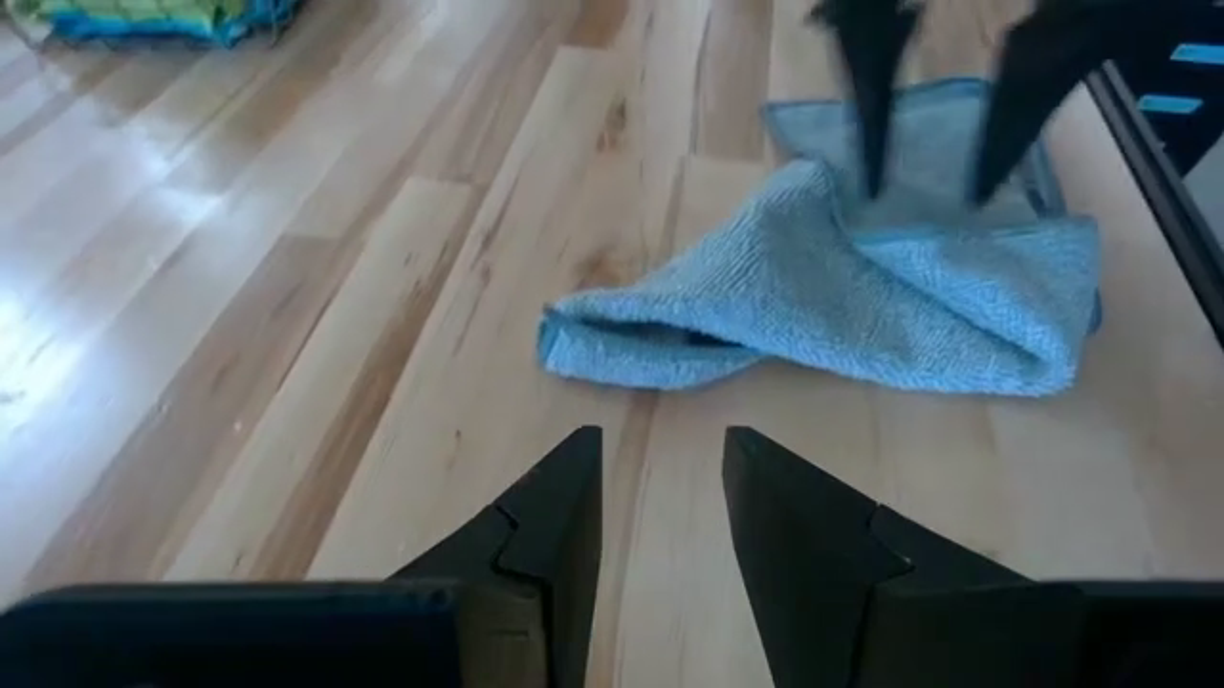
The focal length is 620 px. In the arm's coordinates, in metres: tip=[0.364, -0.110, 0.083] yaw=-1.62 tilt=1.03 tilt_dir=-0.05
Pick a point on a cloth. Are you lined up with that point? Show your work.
Cloth: at (911, 293)
Where the gripper would land if it went straight down: (651, 617)
Gap right in the picture ≈ 0.104 m
Gap up in the picture ≈ 0.115 m
Picture right, in the arm's axes = (cos(yaw), sin(yaw)) = (cos(-1.62), sin(-1.62)) = (-0.049, -0.999)
Picture up, in the arm's axes = (-sin(yaw), cos(yaw)) = (0.999, -0.049)
Move = gap right × picture right + gap up × picture up = 0.104 × (-0.049, -0.999) + 0.115 × (0.999, -0.049) = (0.110, -0.110) m
New position = tip + move = (0.364, -0.110) + (0.110, -0.110) = (0.474, -0.220) m
Distance to move = √(0.110² + (-0.110)²) = 0.156 m
Lined up (within 0.02 m)? 0.156 ≥ 0.02, so no
